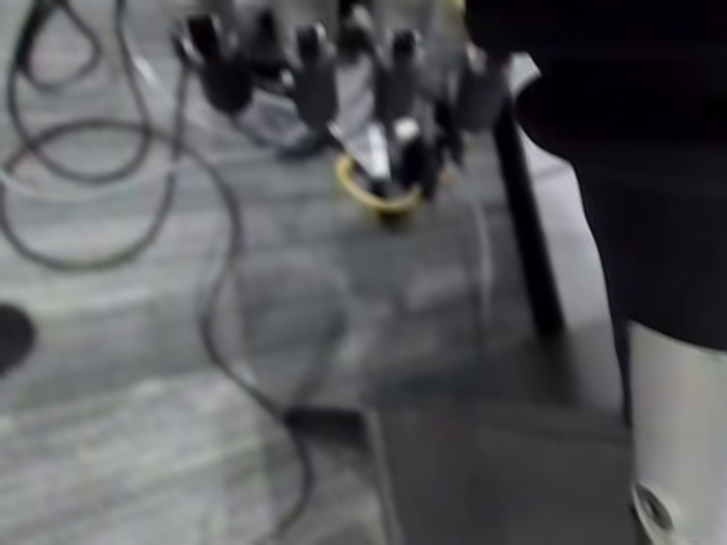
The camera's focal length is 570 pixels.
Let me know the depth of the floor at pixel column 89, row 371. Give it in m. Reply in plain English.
The camera depth at the floor at pixel column 89, row 371 is 0.570 meters.
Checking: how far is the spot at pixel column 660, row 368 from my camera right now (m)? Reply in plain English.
The distance between the lens and the spot at pixel column 660, row 368 is 0.099 meters.
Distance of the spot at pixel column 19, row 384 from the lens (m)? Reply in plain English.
The spot at pixel column 19, row 384 lies at roughly 0.538 meters from the camera.
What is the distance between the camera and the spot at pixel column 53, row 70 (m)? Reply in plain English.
The spot at pixel column 53, row 70 lies at roughly 0.586 meters from the camera.
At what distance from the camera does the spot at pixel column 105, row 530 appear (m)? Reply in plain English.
The spot at pixel column 105, row 530 has a depth from the camera of 0.559 meters.
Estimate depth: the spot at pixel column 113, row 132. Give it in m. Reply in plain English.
From the look of it, the spot at pixel column 113, row 132 is 0.611 meters from the camera.
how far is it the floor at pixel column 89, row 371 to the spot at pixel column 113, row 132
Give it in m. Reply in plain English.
The segment joining the floor at pixel column 89, row 371 and the spot at pixel column 113, row 132 has a length of 0.259 meters.
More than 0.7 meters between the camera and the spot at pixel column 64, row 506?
no
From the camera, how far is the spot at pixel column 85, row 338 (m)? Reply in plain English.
The spot at pixel column 85, row 338 appears at a camera distance of 0.572 meters.
